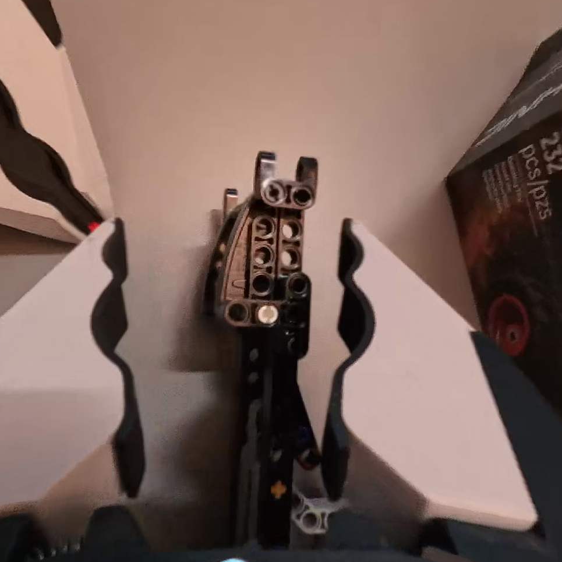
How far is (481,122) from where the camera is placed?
0.727 ft

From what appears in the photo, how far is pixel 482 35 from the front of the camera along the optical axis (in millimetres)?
228

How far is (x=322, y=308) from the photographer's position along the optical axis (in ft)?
0.634

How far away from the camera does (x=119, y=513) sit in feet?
0.192

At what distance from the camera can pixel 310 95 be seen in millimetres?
204

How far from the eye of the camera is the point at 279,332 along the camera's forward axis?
127 mm

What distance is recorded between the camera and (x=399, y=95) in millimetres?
214

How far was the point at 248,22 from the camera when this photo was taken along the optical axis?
202 millimetres

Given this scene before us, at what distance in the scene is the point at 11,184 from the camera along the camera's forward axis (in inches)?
5.33
